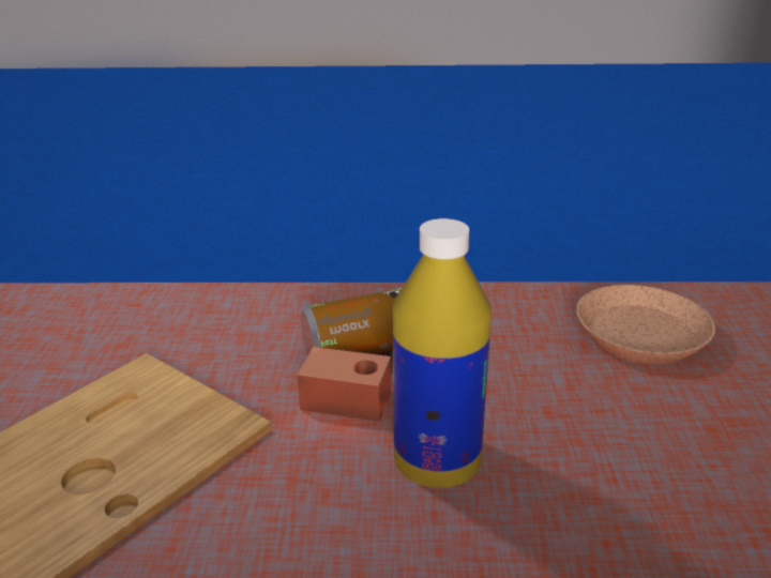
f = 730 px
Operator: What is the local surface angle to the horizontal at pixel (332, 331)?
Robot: about 55 degrees
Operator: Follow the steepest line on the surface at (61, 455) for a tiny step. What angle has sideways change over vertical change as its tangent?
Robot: about 90 degrees
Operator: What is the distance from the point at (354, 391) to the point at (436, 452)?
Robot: about 9.5 cm
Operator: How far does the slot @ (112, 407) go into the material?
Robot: about 0.4 cm
